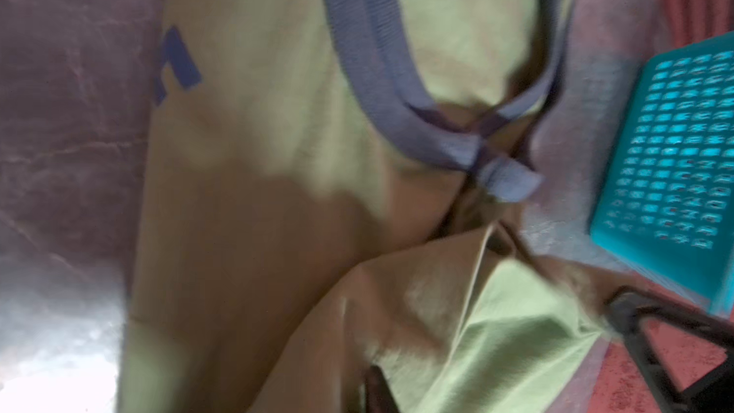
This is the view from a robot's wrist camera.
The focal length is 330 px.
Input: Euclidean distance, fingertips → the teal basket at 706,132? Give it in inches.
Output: 15.4 inches
